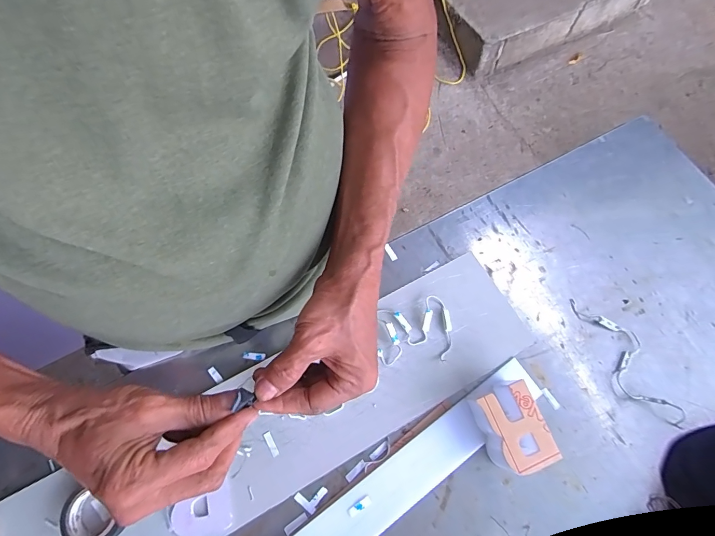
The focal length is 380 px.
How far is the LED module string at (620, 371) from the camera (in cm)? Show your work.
Opposite edges: (570, 299), (680, 427)
Real size ≈ 20.4 cm
Size in the image = √((680 - 570)² + (427 - 299)²) = 169 px
Distance = focal length · real size / size in the image = 380 · 20.4 / 169 = 45.9 cm
